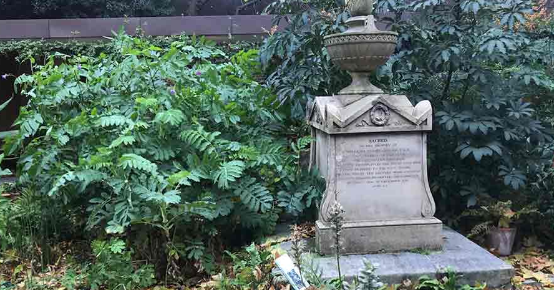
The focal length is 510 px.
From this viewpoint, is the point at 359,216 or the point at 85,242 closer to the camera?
the point at 359,216

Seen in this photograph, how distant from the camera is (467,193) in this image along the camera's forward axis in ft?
16.5

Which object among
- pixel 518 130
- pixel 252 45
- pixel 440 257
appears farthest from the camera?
pixel 252 45

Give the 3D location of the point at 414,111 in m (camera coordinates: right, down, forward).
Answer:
(1.18, -0.28, 4.31)

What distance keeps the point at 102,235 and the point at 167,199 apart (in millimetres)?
1115

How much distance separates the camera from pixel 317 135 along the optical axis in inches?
194

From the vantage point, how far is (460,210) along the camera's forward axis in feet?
18.2

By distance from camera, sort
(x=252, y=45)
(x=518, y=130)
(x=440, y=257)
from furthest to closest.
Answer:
(x=252, y=45), (x=518, y=130), (x=440, y=257)

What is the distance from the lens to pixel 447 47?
494 cm

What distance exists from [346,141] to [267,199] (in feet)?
2.84

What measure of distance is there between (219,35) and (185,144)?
15.8ft

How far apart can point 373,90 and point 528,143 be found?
203 centimetres

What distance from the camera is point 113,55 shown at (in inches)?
235

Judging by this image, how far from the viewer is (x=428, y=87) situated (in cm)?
542

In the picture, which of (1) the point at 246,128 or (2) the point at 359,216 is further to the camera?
(1) the point at 246,128

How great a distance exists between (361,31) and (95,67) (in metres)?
2.97

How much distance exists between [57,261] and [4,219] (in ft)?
2.12

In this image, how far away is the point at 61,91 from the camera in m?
5.09

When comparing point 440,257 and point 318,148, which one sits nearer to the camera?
point 440,257

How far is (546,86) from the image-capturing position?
511cm

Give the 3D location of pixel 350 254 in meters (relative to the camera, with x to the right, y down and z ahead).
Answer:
(0.62, 0.91, 4.25)

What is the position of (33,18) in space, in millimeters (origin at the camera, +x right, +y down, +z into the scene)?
(-6129, -3203, 13373)

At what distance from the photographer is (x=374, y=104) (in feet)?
13.9
